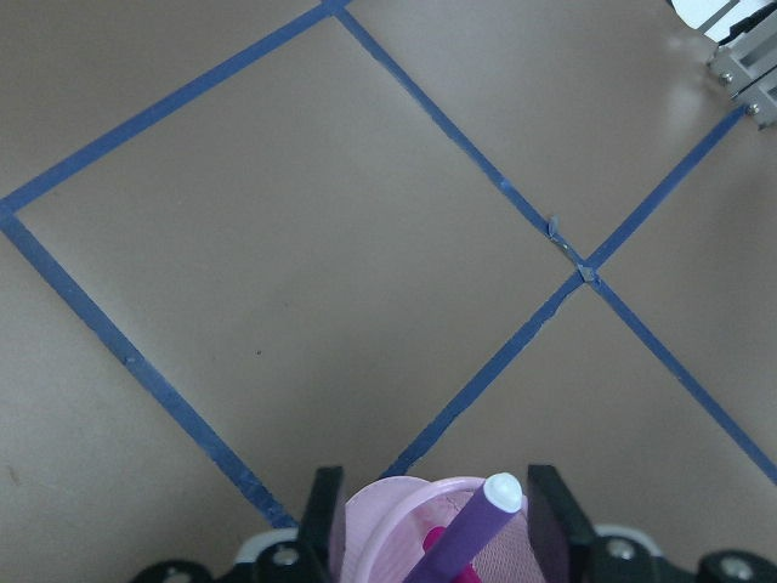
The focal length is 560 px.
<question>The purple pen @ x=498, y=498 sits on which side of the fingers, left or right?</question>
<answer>right</answer>
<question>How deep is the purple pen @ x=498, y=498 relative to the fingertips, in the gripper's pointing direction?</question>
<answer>39 mm</answer>
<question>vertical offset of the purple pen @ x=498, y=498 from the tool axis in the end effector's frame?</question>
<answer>20 mm down</answer>
